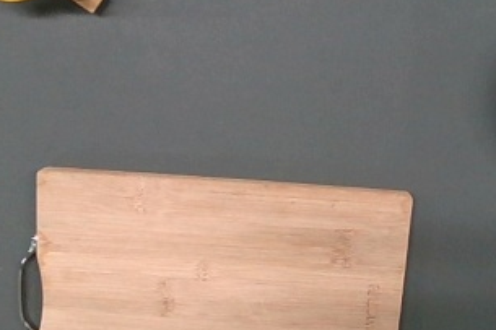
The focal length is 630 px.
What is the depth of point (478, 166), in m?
0.562
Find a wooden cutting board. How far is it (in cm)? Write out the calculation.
Location: (230, 304)
Endpoints: (43, 292), (398, 315)
Span in the image = √((398 - 43)² + (315 - 292)²) = 356 px
Actual span ≈ 32.6 cm
Depth = focal length · actual span / span in the image = 630 · 32.6 / 356 = 57.7 cm
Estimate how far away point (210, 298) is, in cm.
57.6
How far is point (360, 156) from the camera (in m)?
0.562
